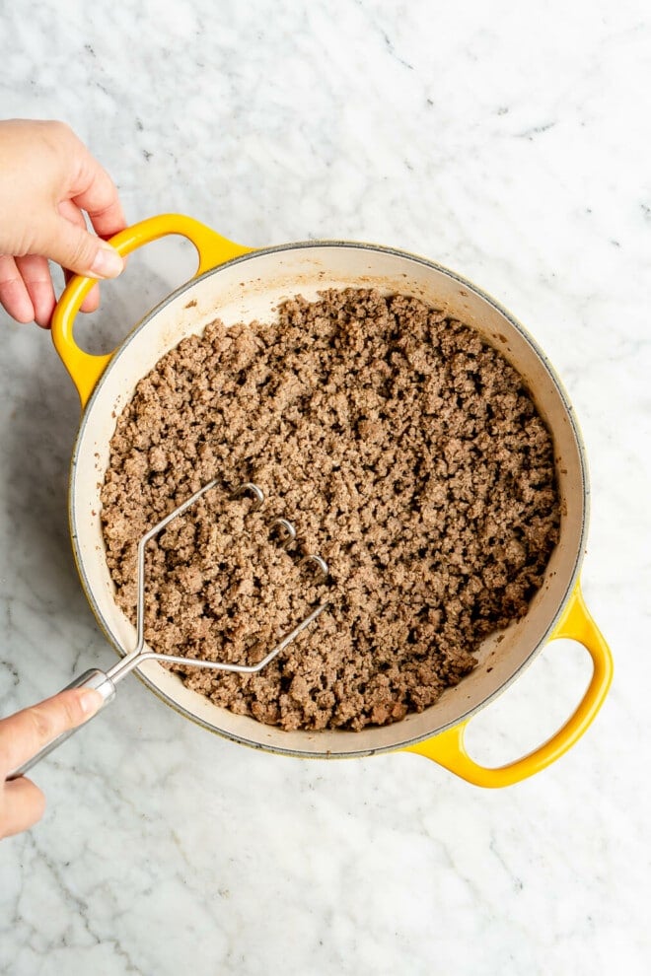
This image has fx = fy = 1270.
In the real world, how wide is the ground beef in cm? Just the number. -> 23.3
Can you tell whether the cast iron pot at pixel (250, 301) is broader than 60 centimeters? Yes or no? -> No.
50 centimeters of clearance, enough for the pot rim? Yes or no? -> Yes.
